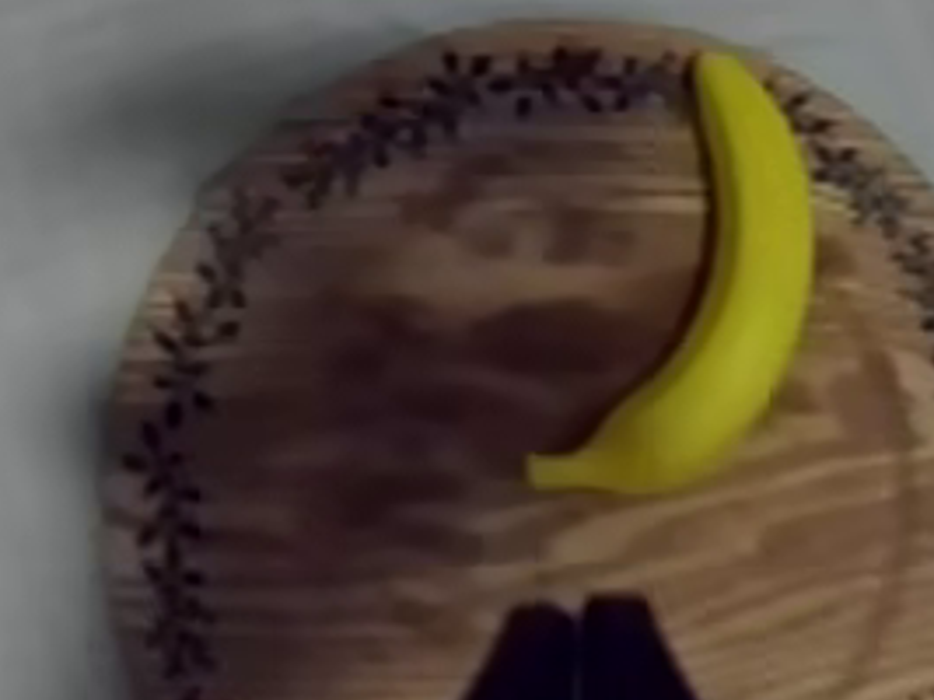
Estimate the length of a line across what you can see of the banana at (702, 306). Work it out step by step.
Actual size ≈ 12.9 cm
Opposite edges: (624, 496), (782, 114)
Size in the image = sqrt((782 - 624)^2 + (496 - 114)^2) = 413 px
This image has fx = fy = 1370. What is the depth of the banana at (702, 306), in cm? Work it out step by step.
Distance = focal length * actual size / size in the image = 1370 * 12.9 / 413 = 42.8 cm
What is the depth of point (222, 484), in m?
0.401
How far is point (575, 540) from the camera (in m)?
0.427
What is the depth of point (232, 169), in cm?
40.9
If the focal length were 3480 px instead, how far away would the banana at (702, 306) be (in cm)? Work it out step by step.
Distance = focal length * actual size / size in the image = 3480 * 12.9 / 413 = 108.7 cm
